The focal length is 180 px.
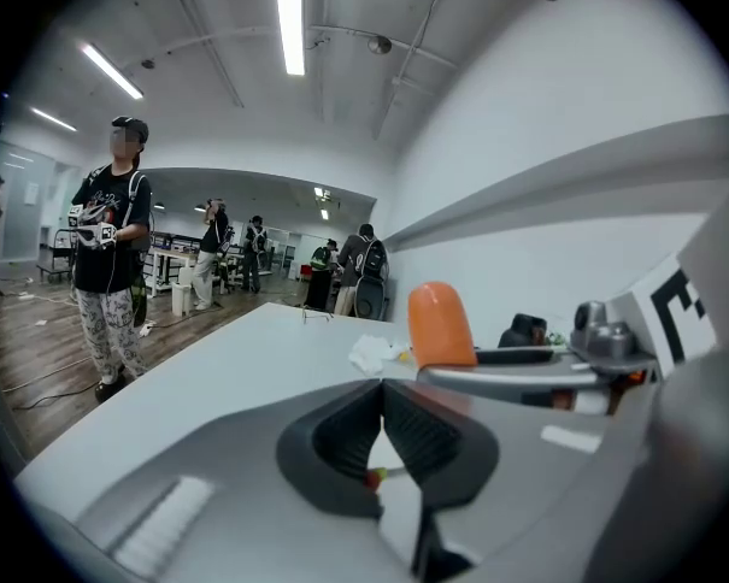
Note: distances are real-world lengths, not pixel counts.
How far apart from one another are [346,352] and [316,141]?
3.060 m

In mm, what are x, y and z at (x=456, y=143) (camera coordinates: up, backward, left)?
(1042, -973, -628)

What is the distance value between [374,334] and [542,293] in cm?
67.7

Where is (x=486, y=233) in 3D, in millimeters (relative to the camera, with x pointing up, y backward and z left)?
(329, -867, -677)

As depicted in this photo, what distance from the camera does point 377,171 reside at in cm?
246.8

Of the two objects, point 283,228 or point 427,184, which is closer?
point 427,184

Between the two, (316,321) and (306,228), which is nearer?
(316,321)

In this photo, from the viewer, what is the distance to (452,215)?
3.687 ft

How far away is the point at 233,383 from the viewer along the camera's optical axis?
26.8cm

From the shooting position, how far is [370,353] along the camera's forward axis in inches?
19.78

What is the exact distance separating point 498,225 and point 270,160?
2.931 m

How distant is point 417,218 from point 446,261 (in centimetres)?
47.4

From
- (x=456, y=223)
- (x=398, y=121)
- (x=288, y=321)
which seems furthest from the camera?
(x=398, y=121)

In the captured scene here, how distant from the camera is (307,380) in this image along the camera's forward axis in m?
0.344

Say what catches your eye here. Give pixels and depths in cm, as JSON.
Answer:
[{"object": "sausage", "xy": [440, 328], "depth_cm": 11.5}]

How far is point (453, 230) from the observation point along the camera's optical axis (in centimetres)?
117.9

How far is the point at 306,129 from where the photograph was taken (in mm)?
2182

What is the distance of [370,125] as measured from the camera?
223.8 cm
